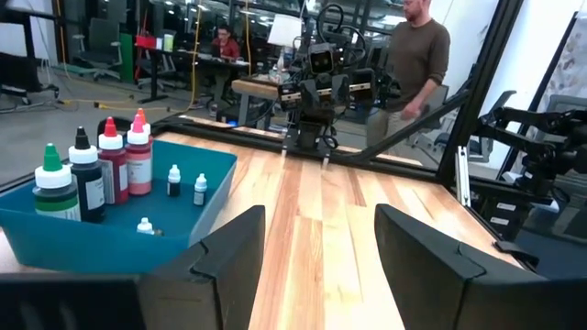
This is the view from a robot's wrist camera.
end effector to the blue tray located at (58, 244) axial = 141 millimeters.
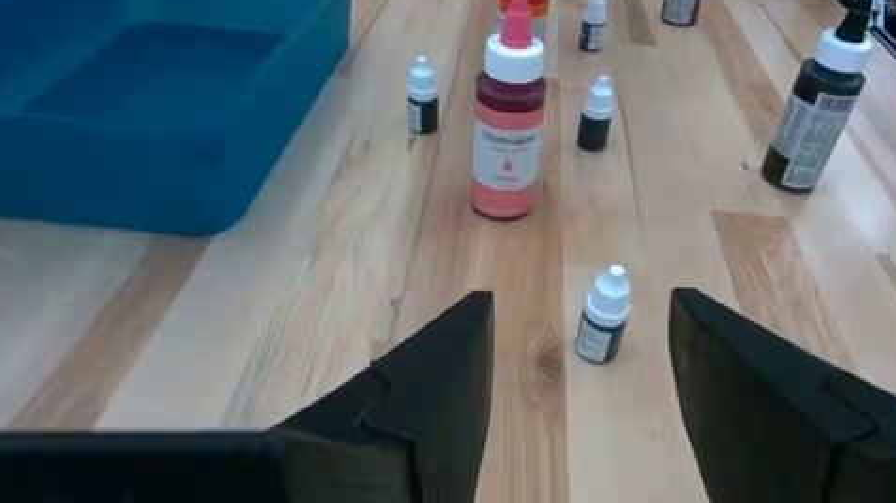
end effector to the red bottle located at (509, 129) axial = 200 millimeters.
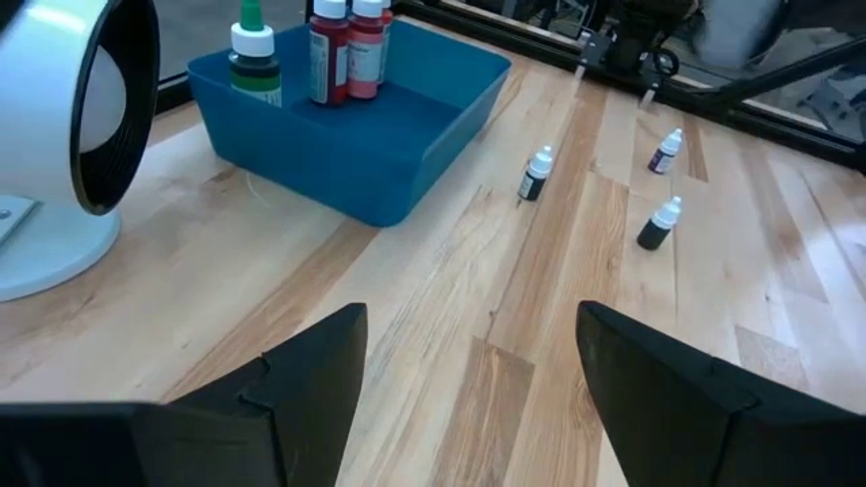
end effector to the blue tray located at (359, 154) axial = 191 millimeters.
